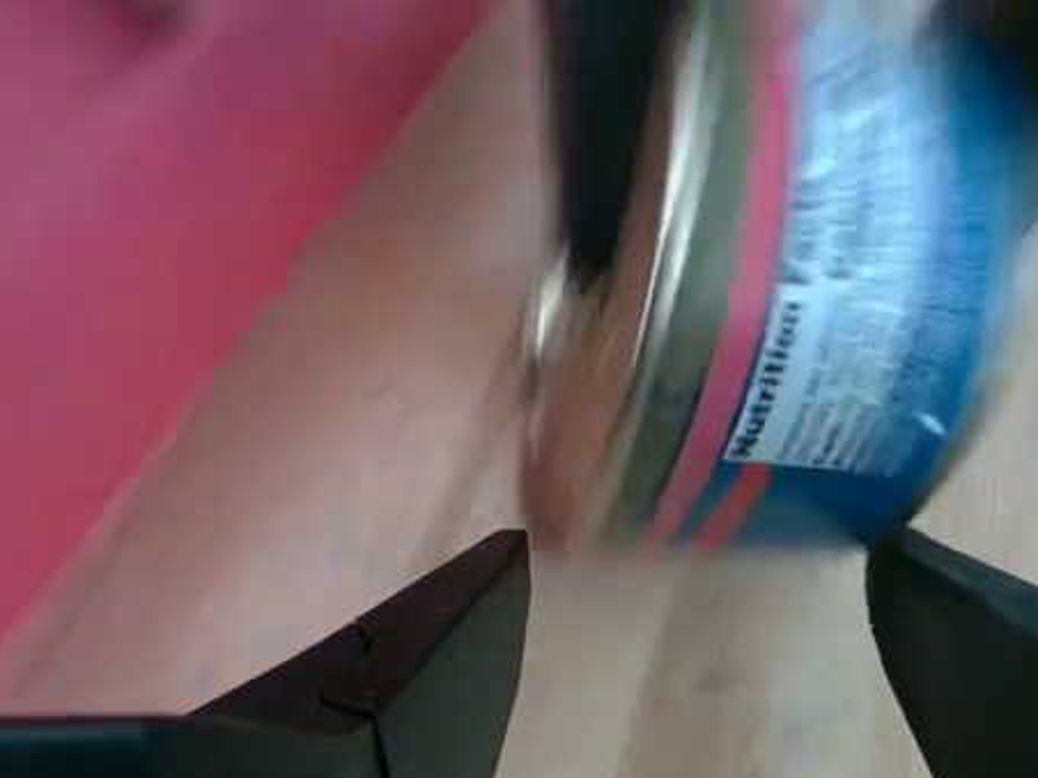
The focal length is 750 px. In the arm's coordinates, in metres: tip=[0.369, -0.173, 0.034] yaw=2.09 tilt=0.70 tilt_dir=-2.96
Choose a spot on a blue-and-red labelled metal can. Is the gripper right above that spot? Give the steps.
Blue-and-red labelled metal can: at (802, 301)
Going straight down, the gripper lands at: (692, 550)
Offset right in the picture ≈ -0.002 m
Offset up in the picture ≈ 0.020 m
Picture right, in the arm's axes = (cos(yaw), sin(yaw)) = (cos(2.09), sin(2.09)) = (-0.496, 0.868)
Picture up, in the arm's axes = (-sin(yaw), cos(yaw)) = (-0.868, -0.496)
Move = offset right × picture right + offset up × picture up = -0.002 × (-0.496, 0.868) + 0.020 × (-0.868, -0.496) = (-0.016, -0.012) m
Goal = tip + move = (0.369, -0.173) + (-0.016, -0.012) = (0.353, -0.185) m
Distance to move = √((-0.016)² + (-0.012)²) = 0.02000 m
Lined up (within 0.02 m)? 0.02000 ≥ 0.02, so no
